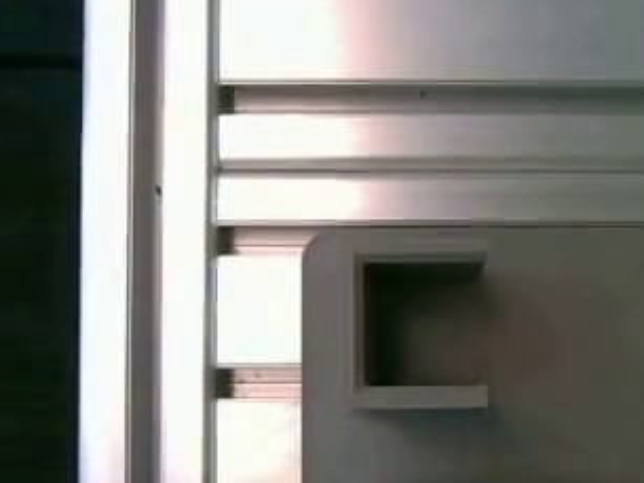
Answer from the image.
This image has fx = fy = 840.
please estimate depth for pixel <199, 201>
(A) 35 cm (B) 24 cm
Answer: (B) 24 cm
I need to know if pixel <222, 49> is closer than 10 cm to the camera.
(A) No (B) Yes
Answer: (A) No
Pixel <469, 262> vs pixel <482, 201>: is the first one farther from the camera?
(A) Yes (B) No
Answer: (B) No
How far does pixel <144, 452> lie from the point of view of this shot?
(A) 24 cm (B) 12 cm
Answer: (A) 24 cm
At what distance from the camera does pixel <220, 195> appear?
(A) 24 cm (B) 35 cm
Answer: (A) 24 cm
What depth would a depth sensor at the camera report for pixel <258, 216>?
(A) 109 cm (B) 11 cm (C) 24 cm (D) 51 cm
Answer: (C) 24 cm
